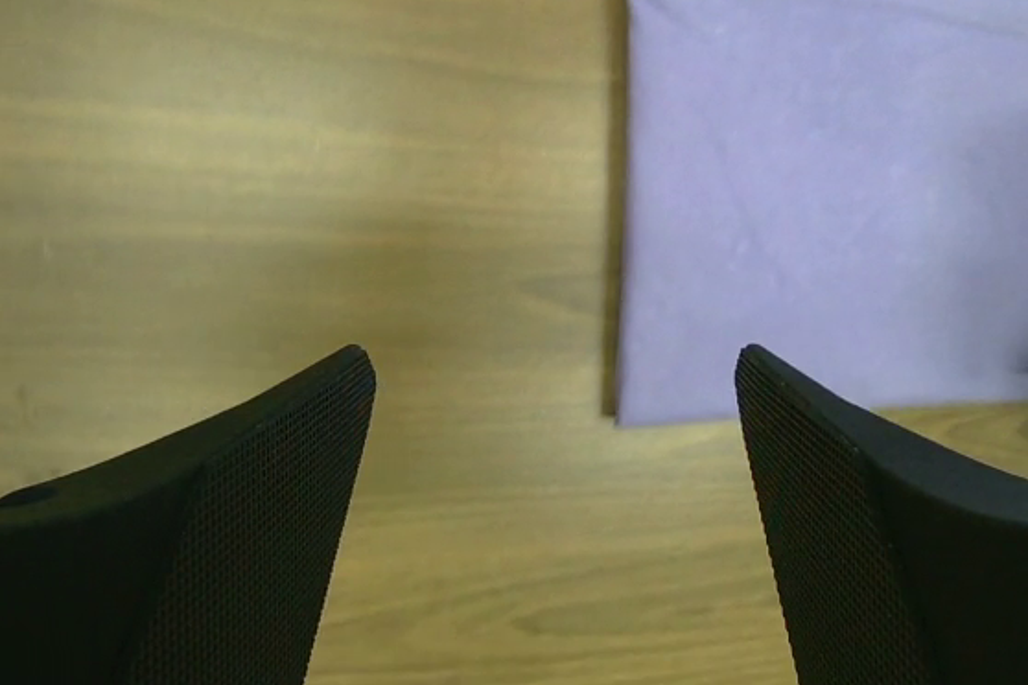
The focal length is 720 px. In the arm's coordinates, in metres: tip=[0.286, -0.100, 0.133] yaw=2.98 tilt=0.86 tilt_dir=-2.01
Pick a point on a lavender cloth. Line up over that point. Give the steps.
Lavender cloth: pixel (866, 37)
Where the gripper would land: (463, 295)
Error right in the picture ≈ 0.172 m
Error up in the picture ≈ 0.104 m
Picture right, in the arm's axes = (cos(yaw), sin(yaw)) = (cos(2.98), sin(2.98)) = (-0.987, 0.161)
Picture up, in the arm's axes = (-sin(yaw), cos(yaw)) = (-0.161, -0.987)
Move = error right · picture right + error up · picture up = 0.172 · (-0.987, 0.161) + 0.104 · (-0.161, -0.987) = (-0.187, -0.075) m
New position = tip + move = (0.286, -0.100) + (-0.187, -0.075) = (0.099, -0.175) m
Length of the move = √((-0.187)² + (-0.075)²) = 0.201 m
Already lined up (within 0.02 m)? 0.201 ≥ 0.02, so no
